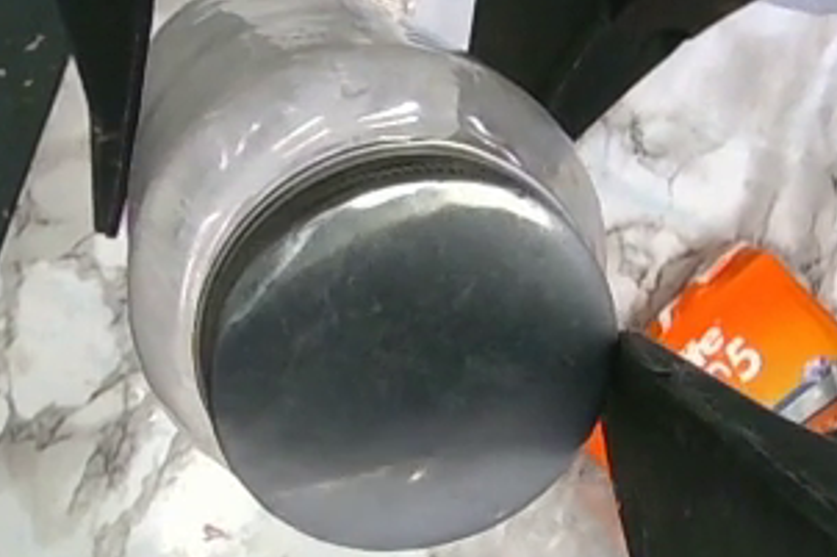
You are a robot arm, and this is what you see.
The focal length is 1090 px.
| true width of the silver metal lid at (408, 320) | 5.1 centimetres |
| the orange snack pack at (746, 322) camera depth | 40.5 centimetres |
